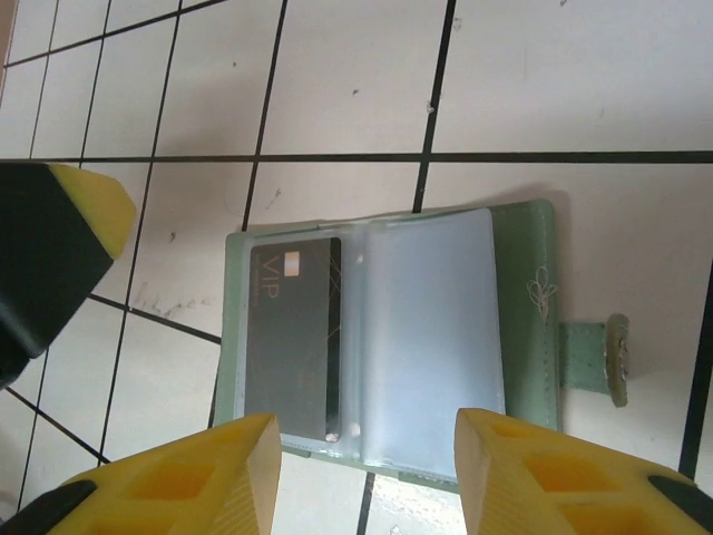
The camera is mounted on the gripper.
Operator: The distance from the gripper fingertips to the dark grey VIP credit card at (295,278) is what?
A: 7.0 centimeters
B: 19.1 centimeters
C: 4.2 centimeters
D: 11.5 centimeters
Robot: D
